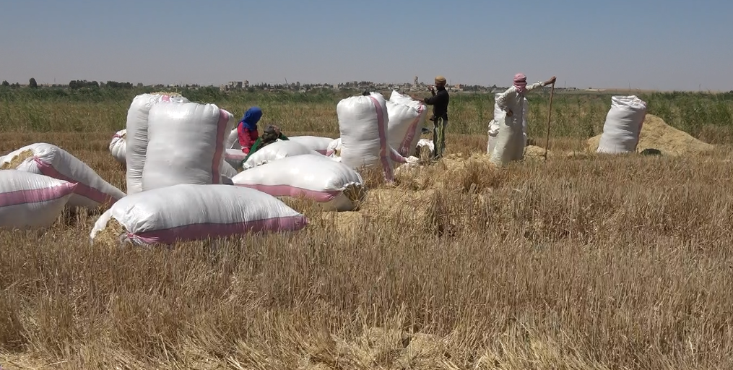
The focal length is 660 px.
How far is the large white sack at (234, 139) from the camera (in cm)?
859.4
